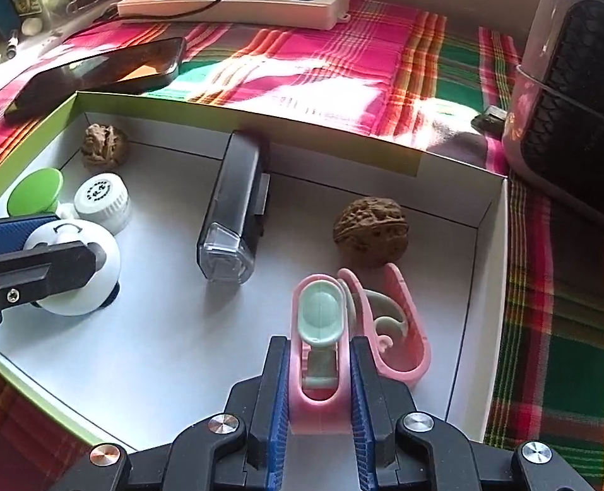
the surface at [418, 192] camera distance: 168 millimetres
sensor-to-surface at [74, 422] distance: 92 millimetres
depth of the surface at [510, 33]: 347 millimetres
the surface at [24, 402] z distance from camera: 124 millimetres
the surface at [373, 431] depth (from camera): 75 millimetres
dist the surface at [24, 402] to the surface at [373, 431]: 145 millimetres
